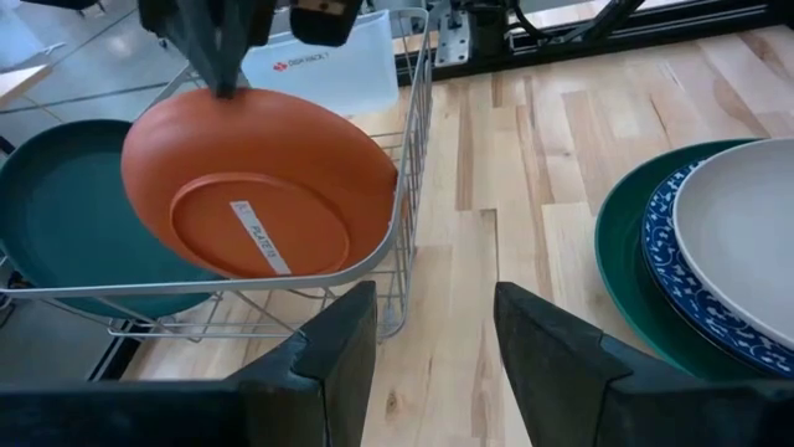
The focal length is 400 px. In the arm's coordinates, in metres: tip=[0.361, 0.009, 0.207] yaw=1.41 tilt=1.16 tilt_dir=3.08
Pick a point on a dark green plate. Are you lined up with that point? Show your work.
Dark green plate: pixel (62, 212)
Where the gripper would land if it went straight down: below the image
Gap right in the image: about -0.318 m
Gap up in the image: about 0.181 m
Image right, in the arm's axes = (cos(yaw), sin(yaw)) = (cos(1.41), sin(1.41)) = (0.160, 0.987)
Image up, in the arm's axes = (-sin(yaw), cos(yaw)) = (-0.987, 0.160)
Move = gap right * image right + gap up * image up = -0.318 * (0.160, 0.987) + 0.181 * (-0.987, 0.160) = (-0.230, -0.285) m
New position = tip + move = (0.361, 0.009) + (-0.230, -0.285) = (0.131, -0.276) m
Length of the move = sqrt((-0.230)^2 + (-0.285)^2) = 0.366 m
Lined up (within 0.02 m)? 0.366 >= 0.02, so no
